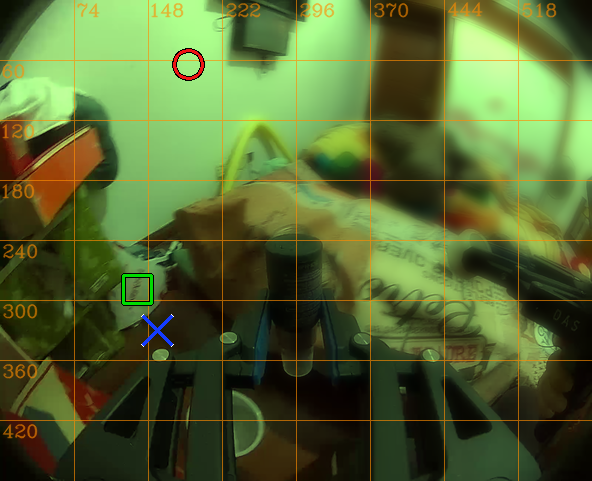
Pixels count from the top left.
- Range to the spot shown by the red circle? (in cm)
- around 72.2 centimeters
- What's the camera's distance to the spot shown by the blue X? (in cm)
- around 69.5 centimeters
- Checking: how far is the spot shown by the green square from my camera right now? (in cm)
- around 67.8 centimeters
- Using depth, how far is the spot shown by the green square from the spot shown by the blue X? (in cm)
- around 17.4 centimeters
